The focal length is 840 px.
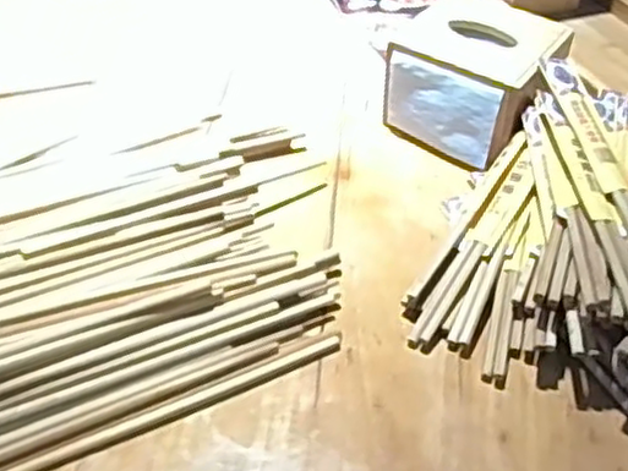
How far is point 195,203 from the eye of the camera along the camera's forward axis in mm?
609

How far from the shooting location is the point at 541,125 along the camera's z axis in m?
0.636

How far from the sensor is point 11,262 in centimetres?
55.8

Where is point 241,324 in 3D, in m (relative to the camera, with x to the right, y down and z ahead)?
(-0.045, 0.057, 0.546)

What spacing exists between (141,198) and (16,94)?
0.785 feet

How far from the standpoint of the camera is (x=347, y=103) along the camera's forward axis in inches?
30.64

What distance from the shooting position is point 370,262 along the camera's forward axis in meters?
0.617

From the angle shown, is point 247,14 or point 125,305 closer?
point 125,305

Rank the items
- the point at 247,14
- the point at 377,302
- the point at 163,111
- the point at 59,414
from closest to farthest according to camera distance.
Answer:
the point at 59,414 → the point at 377,302 → the point at 163,111 → the point at 247,14

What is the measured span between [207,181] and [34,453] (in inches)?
8.98

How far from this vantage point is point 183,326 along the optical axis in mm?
536

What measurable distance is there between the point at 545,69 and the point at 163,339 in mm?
365

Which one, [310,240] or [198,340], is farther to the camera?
[310,240]

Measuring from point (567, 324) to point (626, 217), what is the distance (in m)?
0.089

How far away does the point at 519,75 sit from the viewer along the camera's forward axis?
67.4cm

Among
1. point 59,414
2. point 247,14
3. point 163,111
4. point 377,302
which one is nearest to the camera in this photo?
point 59,414

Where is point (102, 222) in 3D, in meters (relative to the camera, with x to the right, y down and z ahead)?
(-0.143, -0.009, 0.587)

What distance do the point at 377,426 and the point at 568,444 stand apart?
11.6 cm

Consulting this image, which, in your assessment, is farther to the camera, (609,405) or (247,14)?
(247,14)

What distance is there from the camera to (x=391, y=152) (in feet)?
2.395

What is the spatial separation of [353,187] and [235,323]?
0.629 feet

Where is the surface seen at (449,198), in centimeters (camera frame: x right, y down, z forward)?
(11.0, -3.0, 67.6)

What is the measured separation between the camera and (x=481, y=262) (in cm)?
59.0
